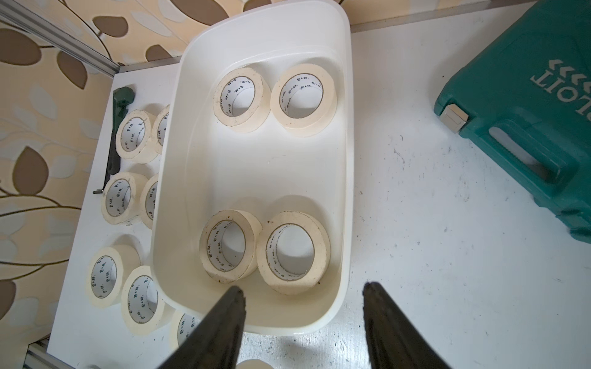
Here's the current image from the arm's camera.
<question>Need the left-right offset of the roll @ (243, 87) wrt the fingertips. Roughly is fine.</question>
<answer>Left by 12cm</answer>
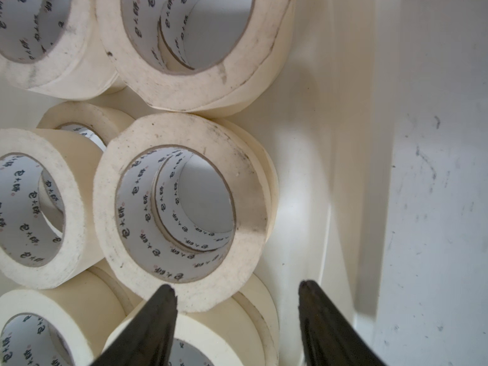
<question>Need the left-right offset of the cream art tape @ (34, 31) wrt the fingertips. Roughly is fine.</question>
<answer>Left by 17cm</answer>
